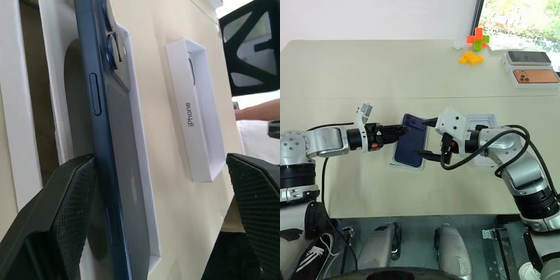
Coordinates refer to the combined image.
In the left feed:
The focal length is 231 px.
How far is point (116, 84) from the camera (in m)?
0.120
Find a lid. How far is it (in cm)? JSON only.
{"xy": [197, 116], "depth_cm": 29.1}
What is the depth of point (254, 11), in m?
1.106
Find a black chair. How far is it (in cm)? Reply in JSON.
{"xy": [264, 47], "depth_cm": 116.7}
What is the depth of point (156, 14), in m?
0.259
